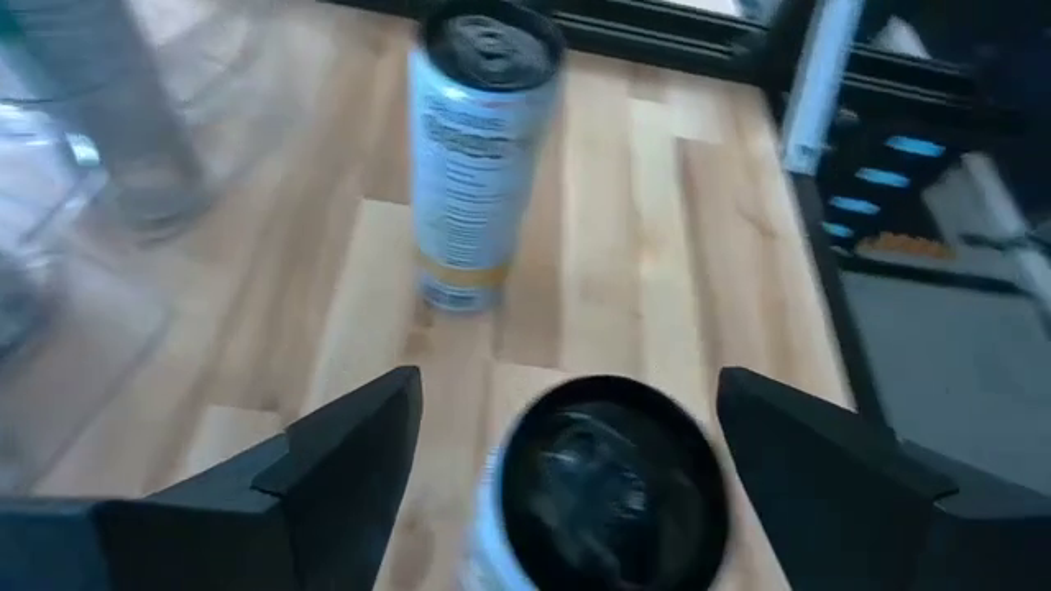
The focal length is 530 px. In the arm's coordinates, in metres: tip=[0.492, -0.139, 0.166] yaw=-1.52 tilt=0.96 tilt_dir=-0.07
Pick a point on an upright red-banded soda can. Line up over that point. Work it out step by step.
Upright red-banded soda can: at (606, 490)
Where the gripper would land: (559, 425)
Gap right in the image ~ 0.010 m
Gap up in the image ~ -0.015 m
Image right, in the arm's axes = (cos(yaw), sin(yaw)) = (cos(-1.52), sin(-1.52)) = (0.051, -0.999)
Image up, in the arm's axes = (-sin(yaw), cos(yaw)) = (0.999, 0.051)
Move = gap right * image right + gap up * image up = 0.010 * (0.051, -0.999) + (-0.015) * (0.999, 0.051) = (-0.014, -0.011) m
New position = tip + move = (0.492, -0.139) + (-0.014, -0.011) = (0.478, -0.150) m
Length of the move = sqrt((-0.014)**2 + (-0.011)**2) = 0.018 m
Lined up to begin with (within 0.02 m)? 0.018 < 0.02, so yes
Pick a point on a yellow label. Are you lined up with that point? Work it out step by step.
Yellow label: at (462, 274)
Where the gripper would land: (559, 425)
Gap right in the image ~ -0.025 m
Gap up in the image ~ 0.120 m
Image right, in the arm's axes = (cos(yaw), sin(yaw)) = (cos(-1.52), sin(-1.52)) = (0.051, -0.999)
Image up, in the arm's axes = (-sin(yaw), cos(yaw)) = (0.999, 0.051)
Move = gap right * image right + gap up * image up = -0.025 * (0.051, -0.999) + 0.120 * (0.999, 0.051) = (0.119, 0.031) m
New position = tip + move = (0.492, -0.139) + (0.119, 0.031) = (0.611, -0.108) m
Length of the move = sqrt(0.119**2 + 0.031**2) = 0.123 m
Lined up (within 0.02 m)? 0.123 >= 0.02, so no
